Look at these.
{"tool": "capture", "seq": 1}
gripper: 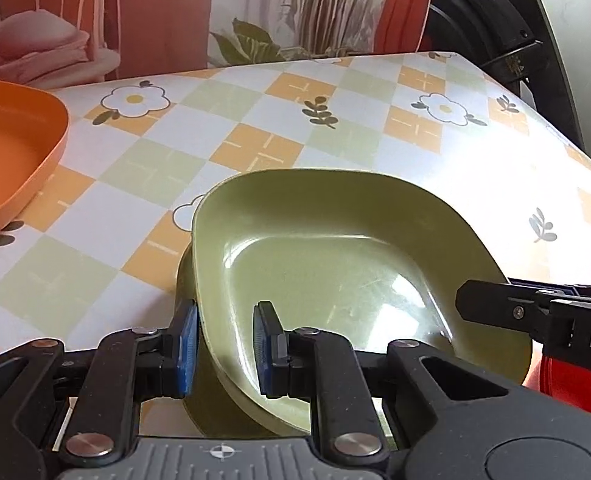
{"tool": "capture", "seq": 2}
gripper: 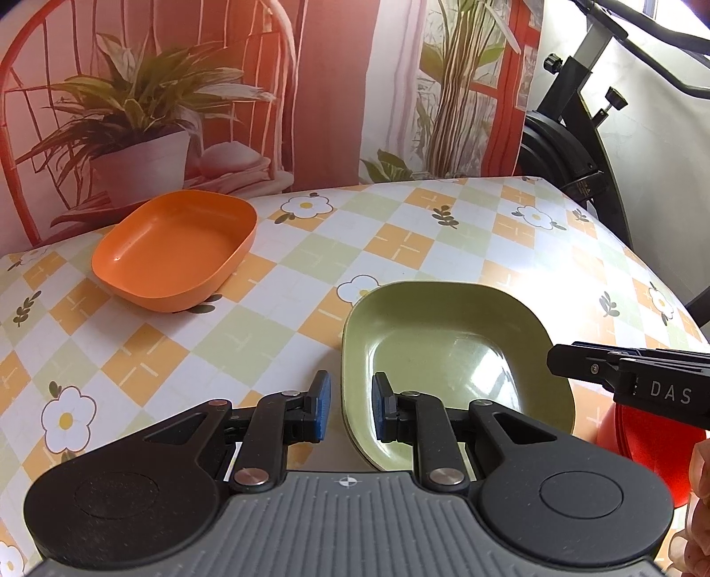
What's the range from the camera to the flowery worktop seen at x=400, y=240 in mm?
334

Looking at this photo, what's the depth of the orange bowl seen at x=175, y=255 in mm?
286

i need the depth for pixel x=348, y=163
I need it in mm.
520

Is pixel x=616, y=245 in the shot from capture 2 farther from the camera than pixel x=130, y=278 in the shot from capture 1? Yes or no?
Yes.

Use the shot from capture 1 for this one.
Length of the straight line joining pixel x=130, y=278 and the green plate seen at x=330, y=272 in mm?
113

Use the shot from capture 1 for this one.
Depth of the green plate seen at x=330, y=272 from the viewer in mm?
219

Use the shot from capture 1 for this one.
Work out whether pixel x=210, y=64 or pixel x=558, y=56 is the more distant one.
pixel x=558, y=56

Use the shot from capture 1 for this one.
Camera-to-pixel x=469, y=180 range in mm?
381

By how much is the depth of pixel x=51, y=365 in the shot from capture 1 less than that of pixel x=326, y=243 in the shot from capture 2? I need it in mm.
242

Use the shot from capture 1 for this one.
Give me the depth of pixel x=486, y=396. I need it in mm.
80

